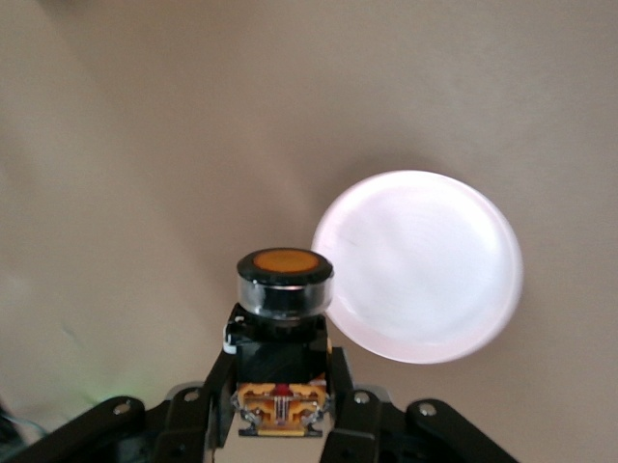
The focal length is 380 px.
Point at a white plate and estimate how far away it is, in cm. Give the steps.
Pixel: (423, 253)
Opposite edges: (398, 171), (442, 361)
Apparent size = √((442 − 398)² + (361 − 171)²) = 195 px
Actual size ≈ 18.1 cm
Depth = focal length × actual size / apparent size = 380 × 18.1 / 195 = 35.3 cm
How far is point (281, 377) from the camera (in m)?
0.13
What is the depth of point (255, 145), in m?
0.38
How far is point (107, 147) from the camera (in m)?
0.45
